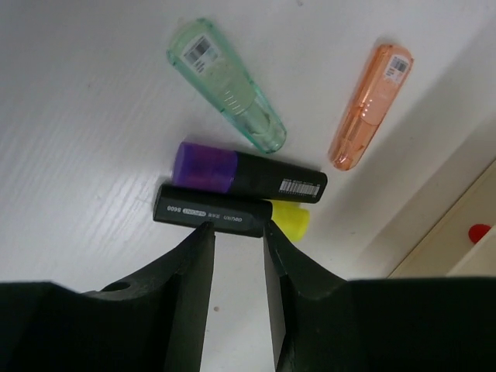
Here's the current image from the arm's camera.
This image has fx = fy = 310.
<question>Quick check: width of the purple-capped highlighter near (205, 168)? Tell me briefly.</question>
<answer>0.026 m</answer>
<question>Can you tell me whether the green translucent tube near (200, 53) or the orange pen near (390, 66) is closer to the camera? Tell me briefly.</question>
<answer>The closer one is the green translucent tube.</answer>
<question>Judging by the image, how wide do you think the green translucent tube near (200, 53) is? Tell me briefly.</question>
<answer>0.026 m wide.</answer>
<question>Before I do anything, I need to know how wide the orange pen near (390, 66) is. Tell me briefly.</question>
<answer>roughly 0.024 m</answer>
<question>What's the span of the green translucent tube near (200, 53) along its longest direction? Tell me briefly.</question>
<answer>Around 0.086 m, longest side.</answer>
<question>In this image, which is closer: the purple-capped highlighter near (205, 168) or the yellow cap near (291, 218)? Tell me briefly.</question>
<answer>The closer one is the purple-capped highlighter.</answer>
